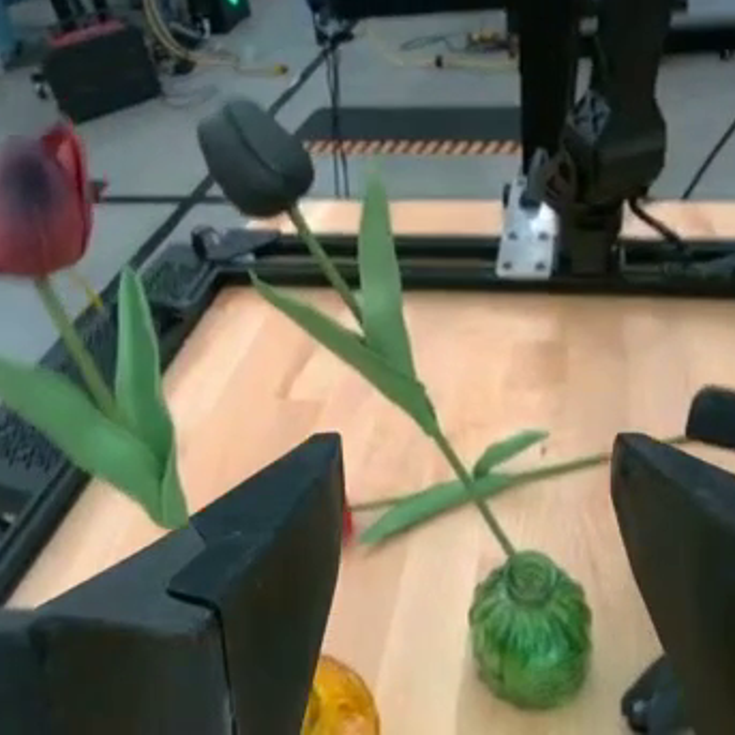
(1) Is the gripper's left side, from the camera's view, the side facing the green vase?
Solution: No.
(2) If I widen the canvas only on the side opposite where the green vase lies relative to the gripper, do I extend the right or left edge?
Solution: Left.
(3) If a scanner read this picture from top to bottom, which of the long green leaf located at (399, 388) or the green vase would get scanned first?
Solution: The long green leaf.
